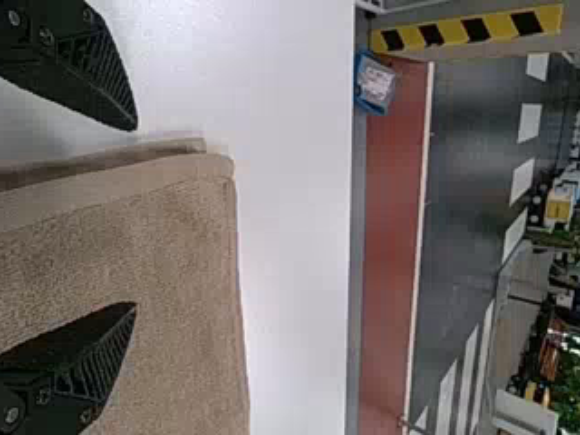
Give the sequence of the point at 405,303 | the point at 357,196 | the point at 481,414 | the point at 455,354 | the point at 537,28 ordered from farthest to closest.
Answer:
the point at 481,414 → the point at 455,354 → the point at 405,303 → the point at 357,196 → the point at 537,28

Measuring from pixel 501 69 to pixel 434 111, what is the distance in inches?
83.93

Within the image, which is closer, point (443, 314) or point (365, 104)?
point (365, 104)

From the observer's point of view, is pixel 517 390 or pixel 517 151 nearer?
pixel 517 151

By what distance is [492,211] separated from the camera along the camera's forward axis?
5.054 meters

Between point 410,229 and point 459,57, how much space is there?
1.165 m

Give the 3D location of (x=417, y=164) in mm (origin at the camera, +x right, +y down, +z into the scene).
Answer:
(900, -377, 2769)

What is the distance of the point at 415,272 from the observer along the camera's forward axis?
305.9 cm

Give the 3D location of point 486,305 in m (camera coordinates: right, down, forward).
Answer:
(2.852, 1.276, 5.695)

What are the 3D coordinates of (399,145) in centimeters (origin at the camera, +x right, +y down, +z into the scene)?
(68.6, -44.9, 246.1)

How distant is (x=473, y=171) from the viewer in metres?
4.051

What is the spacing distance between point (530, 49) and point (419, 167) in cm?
99.3

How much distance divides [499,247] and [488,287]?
0.659 m

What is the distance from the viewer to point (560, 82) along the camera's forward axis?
876.5 centimetres

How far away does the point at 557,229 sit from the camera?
301.38 inches

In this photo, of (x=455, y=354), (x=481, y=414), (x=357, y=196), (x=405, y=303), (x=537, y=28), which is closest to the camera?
(x=537, y=28)

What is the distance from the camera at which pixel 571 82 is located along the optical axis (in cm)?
1027.0

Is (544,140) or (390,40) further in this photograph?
(544,140)

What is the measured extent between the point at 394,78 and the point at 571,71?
35.831 feet

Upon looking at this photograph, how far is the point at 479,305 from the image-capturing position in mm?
5306

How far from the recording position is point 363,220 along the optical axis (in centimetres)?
221.9

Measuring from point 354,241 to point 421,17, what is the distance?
113.7 centimetres

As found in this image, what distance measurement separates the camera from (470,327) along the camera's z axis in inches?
197.43
